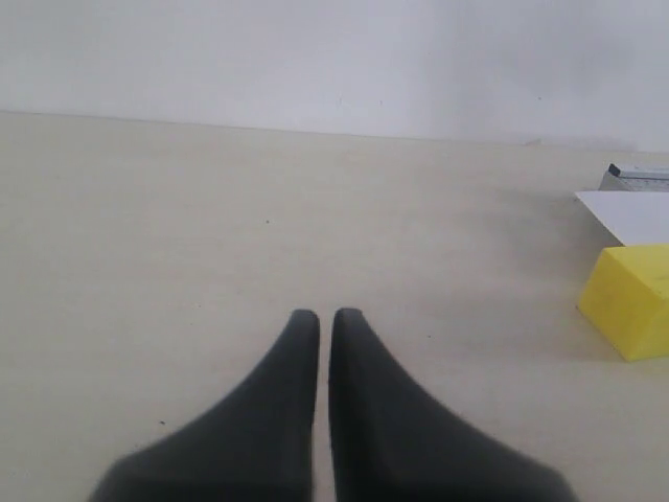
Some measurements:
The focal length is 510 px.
how far point (x=377, y=455) from point (x=241, y=393)
Answer in metres.
0.026
Identify the one closer to the camera: point (x=374, y=372) or point (x=197, y=108).
point (x=374, y=372)
Figure out whether point (x=493, y=81) or point (x=223, y=316) is nearer the camera.
point (x=223, y=316)
